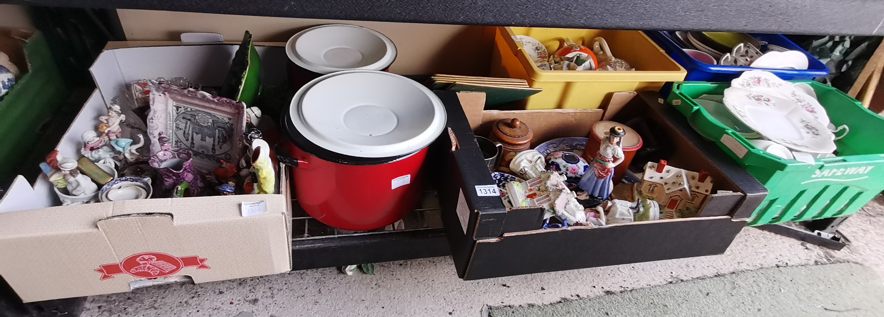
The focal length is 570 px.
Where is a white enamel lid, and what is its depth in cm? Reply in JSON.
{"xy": [367, 114], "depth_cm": 96.9}
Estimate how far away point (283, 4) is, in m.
0.695
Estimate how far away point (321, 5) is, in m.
0.711
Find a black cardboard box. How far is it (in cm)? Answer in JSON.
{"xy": [598, 245], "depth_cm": 98.6}
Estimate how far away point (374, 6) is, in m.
0.724
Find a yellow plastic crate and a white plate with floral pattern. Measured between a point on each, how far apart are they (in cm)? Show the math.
Yellow plastic crate: pixel (582, 79), depth ≈ 112.6 cm
White plate with floral pattern: pixel (779, 120), depth ≈ 116.2 cm
Difference across the image ≈ 41.8 cm
Depth difference = 116.2 - 112.6 = 3.6 cm
Total distance = sqrt(difference across the image^2 + depth difference^2) = sqrt(41.8^2 + 3.6^2) = 42.0 cm
